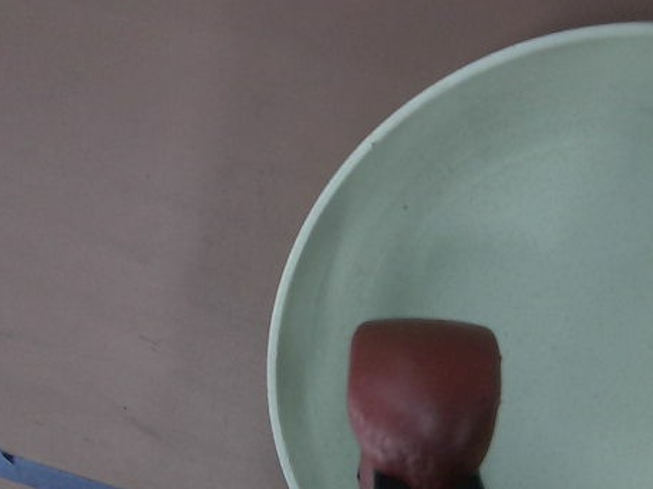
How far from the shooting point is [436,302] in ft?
0.674

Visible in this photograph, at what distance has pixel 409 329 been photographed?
0.149 metres

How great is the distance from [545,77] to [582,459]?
0.121 meters

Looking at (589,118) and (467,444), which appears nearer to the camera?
(467,444)

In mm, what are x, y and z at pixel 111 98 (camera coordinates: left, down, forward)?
(68, -46, 214)

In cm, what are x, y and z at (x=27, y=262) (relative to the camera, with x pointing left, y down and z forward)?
(10.0, 0.6, 22.9)

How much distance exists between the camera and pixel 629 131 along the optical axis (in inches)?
7.30

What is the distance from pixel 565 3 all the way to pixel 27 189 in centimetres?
18.0

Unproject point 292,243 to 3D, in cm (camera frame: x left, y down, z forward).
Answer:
(1.1, 0.0, 21.3)

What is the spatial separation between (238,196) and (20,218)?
0.075m

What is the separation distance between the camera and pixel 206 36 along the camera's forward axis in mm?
205

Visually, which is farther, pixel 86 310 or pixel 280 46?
pixel 86 310

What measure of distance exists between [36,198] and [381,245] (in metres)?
0.116

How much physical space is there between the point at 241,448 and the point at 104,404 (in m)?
0.050

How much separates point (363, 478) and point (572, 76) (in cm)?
11.8

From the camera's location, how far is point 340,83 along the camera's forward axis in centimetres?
20.1

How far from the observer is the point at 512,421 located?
208 millimetres

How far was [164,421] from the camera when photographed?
9.12 inches

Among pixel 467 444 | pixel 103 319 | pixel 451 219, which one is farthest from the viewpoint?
pixel 103 319

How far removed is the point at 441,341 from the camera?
0.144m

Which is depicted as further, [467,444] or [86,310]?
[86,310]

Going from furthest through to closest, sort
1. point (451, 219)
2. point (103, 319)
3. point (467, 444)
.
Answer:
point (103, 319) → point (451, 219) → point (467, 444)

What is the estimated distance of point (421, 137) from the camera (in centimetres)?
18.3
